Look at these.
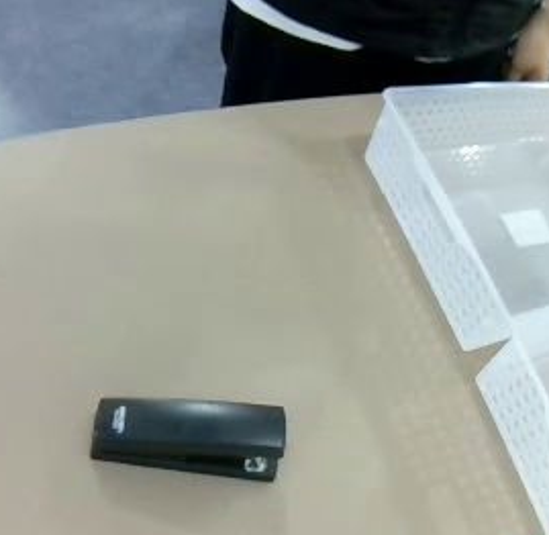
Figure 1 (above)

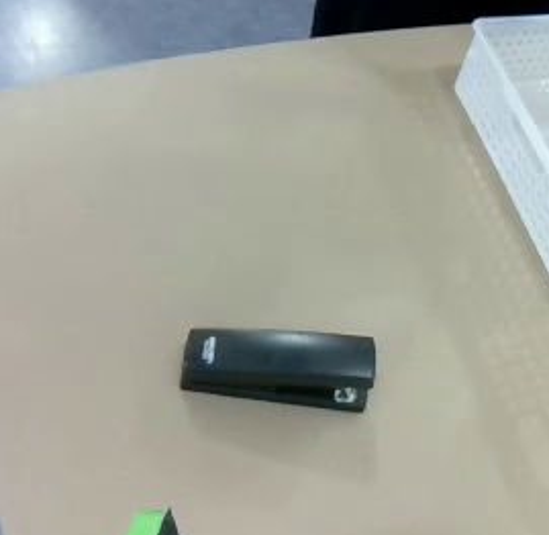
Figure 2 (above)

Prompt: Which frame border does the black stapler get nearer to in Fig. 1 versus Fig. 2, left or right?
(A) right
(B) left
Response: (B)

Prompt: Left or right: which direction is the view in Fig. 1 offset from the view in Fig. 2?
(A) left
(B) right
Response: (B)

